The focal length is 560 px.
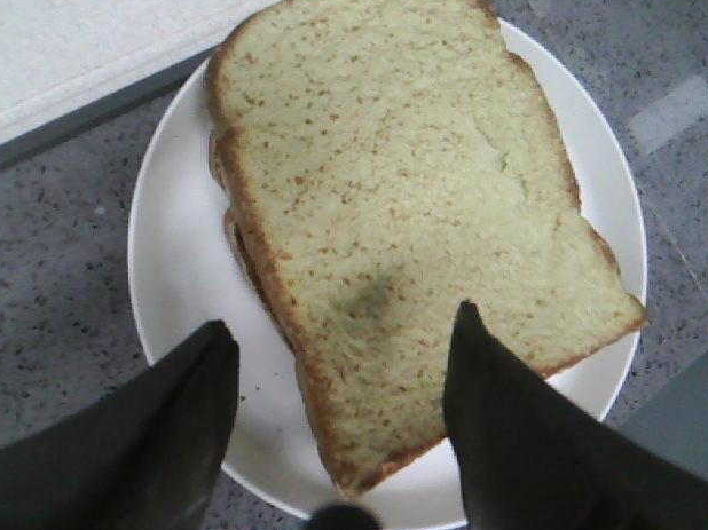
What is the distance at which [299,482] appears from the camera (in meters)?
0.184

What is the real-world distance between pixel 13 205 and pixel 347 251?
11.0 centimetres

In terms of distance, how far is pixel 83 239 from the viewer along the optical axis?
186mm

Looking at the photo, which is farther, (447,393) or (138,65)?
(138,65)

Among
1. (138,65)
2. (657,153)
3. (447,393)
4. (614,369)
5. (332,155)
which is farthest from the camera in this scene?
(657,153)

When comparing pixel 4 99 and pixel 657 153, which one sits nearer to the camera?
pixel 4 99

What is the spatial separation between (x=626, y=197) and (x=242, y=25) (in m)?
0.153

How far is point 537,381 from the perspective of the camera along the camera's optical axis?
0.095 metres

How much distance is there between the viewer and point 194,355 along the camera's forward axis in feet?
0.327

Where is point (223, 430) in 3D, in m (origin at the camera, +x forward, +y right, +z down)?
(0.110, -0.025, 0.032)

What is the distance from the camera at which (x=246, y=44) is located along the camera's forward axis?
16.2 centimetres

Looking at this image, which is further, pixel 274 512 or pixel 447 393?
pixel 274 512

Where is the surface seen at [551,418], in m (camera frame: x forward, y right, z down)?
(0.084, 0.029, 0.022)

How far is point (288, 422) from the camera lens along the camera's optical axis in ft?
0.637

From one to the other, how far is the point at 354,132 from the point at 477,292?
0.062 m

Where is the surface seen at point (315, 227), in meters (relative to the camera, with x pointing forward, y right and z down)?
(0.164, -0.011, -0.011)

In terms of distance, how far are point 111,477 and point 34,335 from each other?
0.135 metres

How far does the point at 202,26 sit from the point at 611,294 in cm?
16.6

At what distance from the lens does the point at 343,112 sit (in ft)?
0.552

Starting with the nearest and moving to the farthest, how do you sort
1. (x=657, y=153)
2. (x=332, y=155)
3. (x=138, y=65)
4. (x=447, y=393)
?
(x=447, y=393), (x=332, y=155), (x=138, y=65), (x=657, y=153)

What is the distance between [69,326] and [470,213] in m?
0.133

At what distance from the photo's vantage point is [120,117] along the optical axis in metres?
0.191

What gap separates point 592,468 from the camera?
0.070 m
